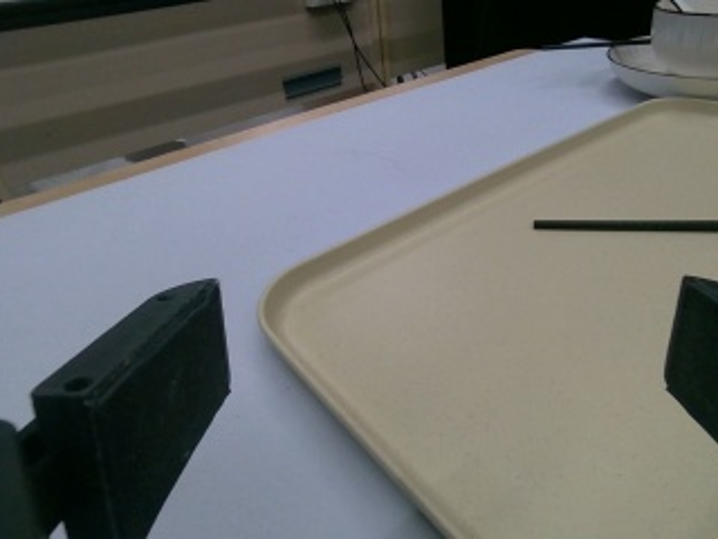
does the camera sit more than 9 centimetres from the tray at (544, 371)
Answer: Yes.
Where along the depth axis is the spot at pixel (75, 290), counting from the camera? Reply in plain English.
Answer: The camera sees the spot at pixel (75, 290) at a depth of 27.0 centimetres.
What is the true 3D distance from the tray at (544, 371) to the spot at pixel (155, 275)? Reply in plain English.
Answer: Between the tray at (544, 371) and the spot at pixel (155, 275), the distance is 20.5 centimetres.
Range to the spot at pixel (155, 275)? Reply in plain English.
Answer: The image puts the spot at pixel (155, 275) at a depth of 27.2 centimetres.
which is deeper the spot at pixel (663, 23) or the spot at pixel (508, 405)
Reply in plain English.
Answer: Of the spot at pixel (663, 23) and the spot at pixel (508, 405), the one with the larger depth is the spot at pixel (663, 23).
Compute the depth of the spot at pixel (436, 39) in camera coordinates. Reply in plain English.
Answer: The camera is separated from the spot at pixel (436, 39) by 162.6 centimetres.
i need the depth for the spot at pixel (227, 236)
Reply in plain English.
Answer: The camera sees the spot at pixel (227, 236) at a depth of 29.8 centimetres.
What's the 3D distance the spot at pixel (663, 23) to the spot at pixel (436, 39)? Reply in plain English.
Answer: The spot at pixel (663, 23) and the spot at pixel (436, 39) are 138.7 centimetres apart.
